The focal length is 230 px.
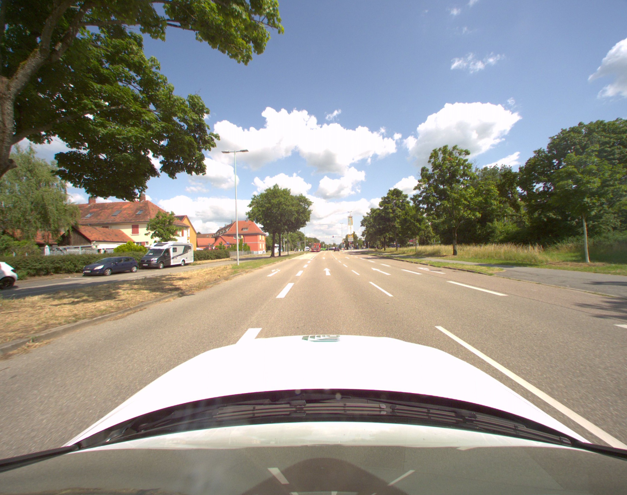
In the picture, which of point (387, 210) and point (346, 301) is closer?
point (346, 301)

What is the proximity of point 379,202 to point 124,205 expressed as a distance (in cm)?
4630

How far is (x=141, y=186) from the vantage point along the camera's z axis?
929cm

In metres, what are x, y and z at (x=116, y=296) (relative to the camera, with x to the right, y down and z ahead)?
(-5.85, 1.44, 6.80)

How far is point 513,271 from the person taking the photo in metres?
12.8

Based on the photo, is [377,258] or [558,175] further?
[377,258]

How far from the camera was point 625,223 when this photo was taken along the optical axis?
25.7 metres

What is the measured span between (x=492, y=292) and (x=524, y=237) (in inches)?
1159

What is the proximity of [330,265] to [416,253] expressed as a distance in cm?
1985

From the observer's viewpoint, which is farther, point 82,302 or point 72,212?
point 72,212

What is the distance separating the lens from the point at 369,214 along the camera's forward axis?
60.4 m

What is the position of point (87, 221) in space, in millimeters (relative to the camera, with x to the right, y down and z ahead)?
(-36603, -3925, 37247)

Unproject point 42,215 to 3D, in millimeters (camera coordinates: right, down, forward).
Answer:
(-30453, -3353, 25902)

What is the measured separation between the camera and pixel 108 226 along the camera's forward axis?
120ft

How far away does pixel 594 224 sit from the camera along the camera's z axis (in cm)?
2328

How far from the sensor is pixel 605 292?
7.48 meters

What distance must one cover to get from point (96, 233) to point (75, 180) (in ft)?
102

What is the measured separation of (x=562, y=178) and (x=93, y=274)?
32846 mm

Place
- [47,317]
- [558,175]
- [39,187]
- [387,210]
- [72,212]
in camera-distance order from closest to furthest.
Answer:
1. [47,317]
2. [558,175]
3. [39,187]
4. [72,212]
5. [387,210]

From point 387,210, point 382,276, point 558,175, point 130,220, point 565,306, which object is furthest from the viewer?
point 387,210

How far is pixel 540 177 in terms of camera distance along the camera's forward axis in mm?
27368

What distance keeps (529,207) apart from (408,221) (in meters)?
14.3

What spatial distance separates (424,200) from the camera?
27.8 m
